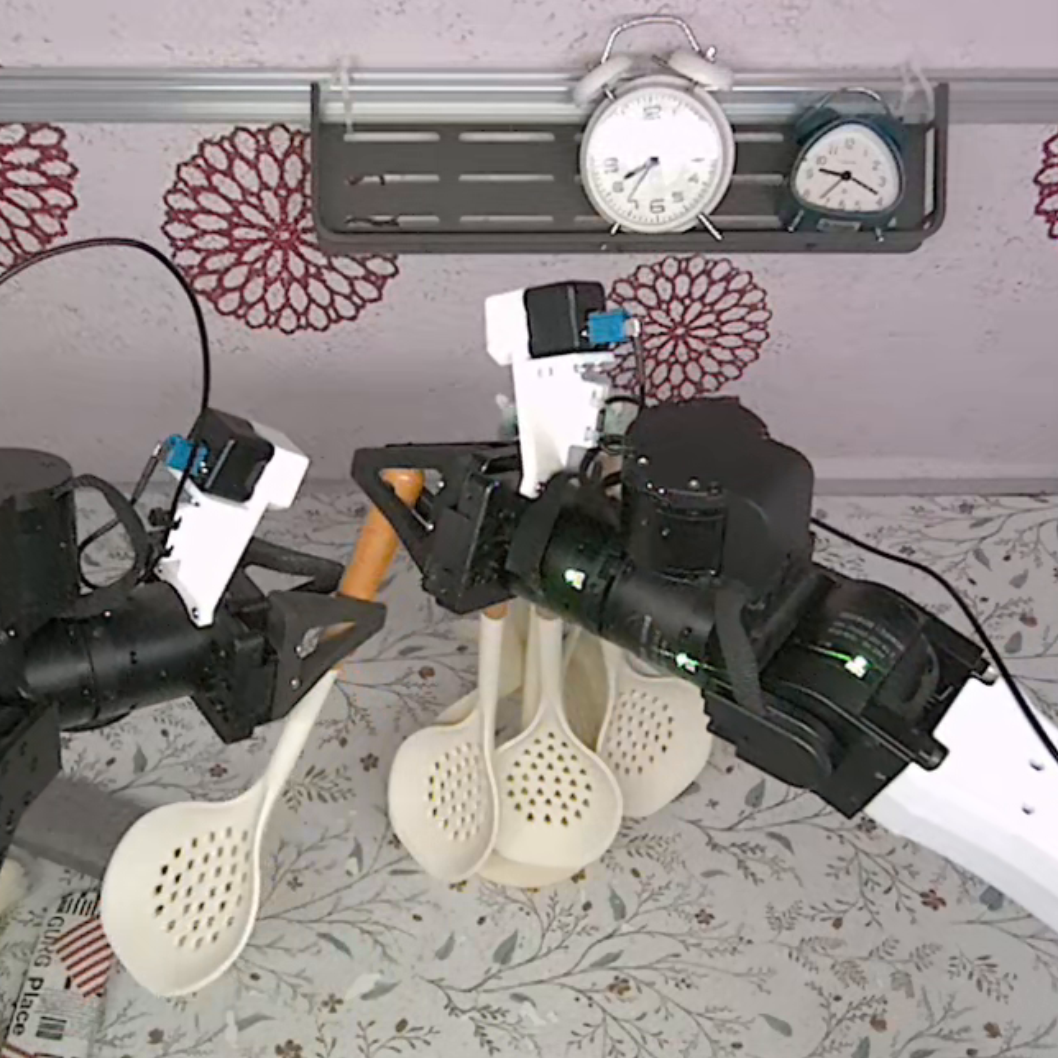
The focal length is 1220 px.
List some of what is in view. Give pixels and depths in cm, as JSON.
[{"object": "white alarm clock", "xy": [659, 145], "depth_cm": 88.7}, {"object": "dark green alarm clock", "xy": [850, 171], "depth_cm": 91.5}]
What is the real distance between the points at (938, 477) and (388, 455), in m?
0.870
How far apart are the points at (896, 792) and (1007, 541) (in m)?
0.833
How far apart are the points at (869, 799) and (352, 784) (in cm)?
60.9
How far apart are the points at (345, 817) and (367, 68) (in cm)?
59.2
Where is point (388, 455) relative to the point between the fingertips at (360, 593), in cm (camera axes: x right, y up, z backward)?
1.9, 6.5, 7.0
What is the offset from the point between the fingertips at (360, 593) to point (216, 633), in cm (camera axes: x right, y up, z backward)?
-5.9, -1.9, 8.6
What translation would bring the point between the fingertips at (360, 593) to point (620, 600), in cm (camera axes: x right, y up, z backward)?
12.1, -0.4, 13.6
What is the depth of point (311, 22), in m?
0.921
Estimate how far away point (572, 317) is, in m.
0.518
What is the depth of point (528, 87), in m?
0.934
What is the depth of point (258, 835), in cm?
69.4
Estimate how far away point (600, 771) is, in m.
0.853
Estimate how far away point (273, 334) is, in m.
1.136
